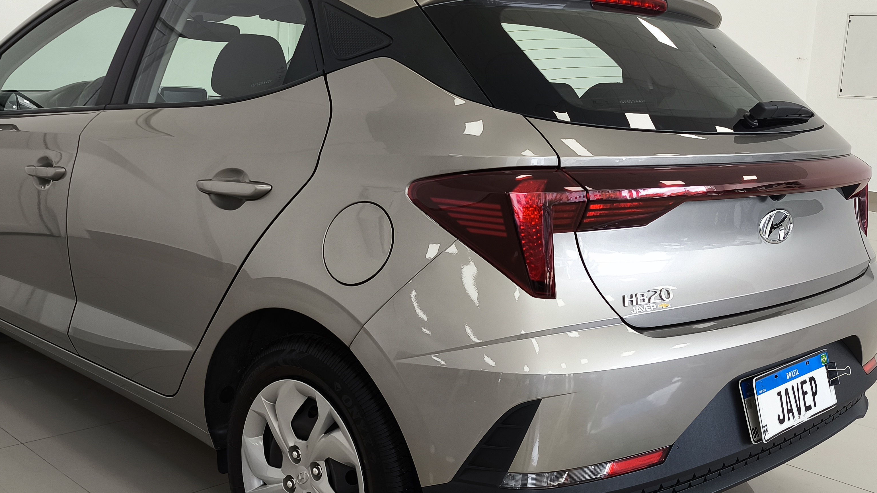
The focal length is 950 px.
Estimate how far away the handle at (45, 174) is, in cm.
271.9
